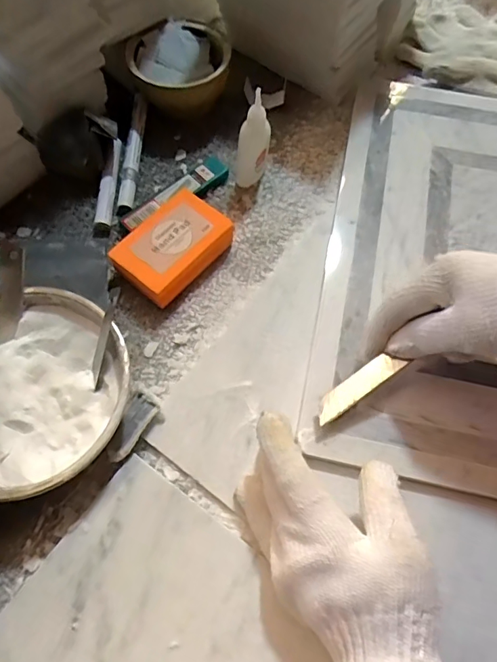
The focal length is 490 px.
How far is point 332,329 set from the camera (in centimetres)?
39.0

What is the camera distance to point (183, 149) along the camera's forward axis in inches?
19.38

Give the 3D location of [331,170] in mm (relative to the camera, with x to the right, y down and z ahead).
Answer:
(82, -159, 483)

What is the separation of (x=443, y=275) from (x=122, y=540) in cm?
27.7

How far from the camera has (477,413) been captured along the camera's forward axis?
14.26 inches

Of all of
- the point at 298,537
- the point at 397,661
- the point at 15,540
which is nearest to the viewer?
the point at 397,661

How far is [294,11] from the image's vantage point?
1.516ft

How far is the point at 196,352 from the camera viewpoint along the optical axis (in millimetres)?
399

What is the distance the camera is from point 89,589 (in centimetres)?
32.0

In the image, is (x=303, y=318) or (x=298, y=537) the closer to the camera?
(x=298, y=537)

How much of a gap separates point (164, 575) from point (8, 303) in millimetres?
224

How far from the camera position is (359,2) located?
445 millimetres

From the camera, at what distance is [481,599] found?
1.064 ft

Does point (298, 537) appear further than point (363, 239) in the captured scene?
No

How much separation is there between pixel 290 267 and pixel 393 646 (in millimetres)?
284

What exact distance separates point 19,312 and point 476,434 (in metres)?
0.351

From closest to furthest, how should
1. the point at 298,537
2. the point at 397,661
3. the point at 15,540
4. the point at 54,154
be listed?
the point at 397,661
the point at 298,537
the point at 15,540
the point at 54,154

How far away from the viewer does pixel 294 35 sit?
487 mm

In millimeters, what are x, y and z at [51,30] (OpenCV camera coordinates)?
(-164, -251, 407)

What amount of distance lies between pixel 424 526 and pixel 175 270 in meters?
0.268

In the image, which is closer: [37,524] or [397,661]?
[397,661]

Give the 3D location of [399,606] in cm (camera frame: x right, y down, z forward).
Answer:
(7.9, 14.4, 25.5)

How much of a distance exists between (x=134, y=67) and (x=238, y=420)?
1.142 ft
